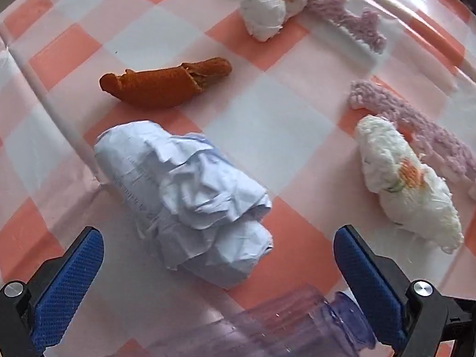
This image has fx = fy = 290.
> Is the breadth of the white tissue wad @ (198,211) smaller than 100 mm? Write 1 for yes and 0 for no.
1
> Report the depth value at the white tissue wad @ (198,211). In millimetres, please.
105 mm.
